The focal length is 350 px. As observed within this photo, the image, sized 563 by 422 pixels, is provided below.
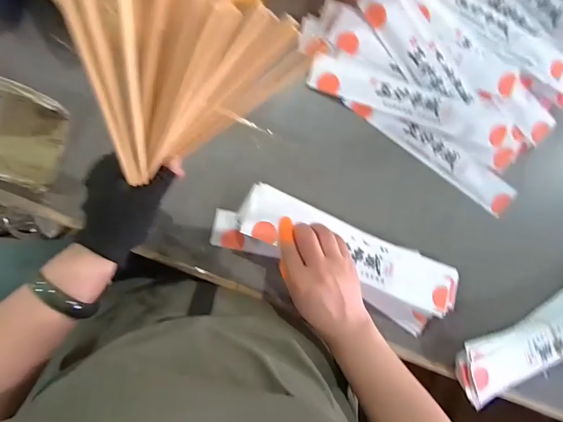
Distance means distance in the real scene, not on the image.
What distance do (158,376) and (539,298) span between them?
1.730 ft

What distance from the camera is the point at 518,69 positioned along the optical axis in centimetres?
49.3

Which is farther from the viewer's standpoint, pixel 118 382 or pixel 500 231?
pixel 500 231

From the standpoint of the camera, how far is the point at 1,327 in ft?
0.940

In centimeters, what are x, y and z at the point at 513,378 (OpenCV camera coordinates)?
(29.6, 21.5, 45.5)

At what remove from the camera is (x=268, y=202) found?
1.410 feet

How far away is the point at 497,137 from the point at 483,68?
9.6cm

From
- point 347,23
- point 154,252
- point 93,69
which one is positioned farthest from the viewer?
point 347,23

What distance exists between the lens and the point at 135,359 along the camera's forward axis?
0.283 m

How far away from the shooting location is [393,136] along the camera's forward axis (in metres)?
0.484

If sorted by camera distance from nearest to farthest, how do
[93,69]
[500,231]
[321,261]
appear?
[93,69]
[321,261]
[500,231]

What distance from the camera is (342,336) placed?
1.240ft

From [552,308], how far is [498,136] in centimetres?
25.0

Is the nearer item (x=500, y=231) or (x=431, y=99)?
(x=431, y=99)

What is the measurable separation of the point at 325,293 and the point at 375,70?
303mm

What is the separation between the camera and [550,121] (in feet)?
1.675

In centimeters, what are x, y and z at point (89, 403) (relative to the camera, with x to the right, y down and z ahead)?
(-13.8, 13.9, 24.5)

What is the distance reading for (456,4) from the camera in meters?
0.492

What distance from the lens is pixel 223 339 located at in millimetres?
314

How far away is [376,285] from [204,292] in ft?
0.693

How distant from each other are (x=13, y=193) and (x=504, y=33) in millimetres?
668

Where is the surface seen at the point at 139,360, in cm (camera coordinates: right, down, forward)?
(-11.7, 12.2, 28.1)

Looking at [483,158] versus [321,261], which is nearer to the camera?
[321,261]
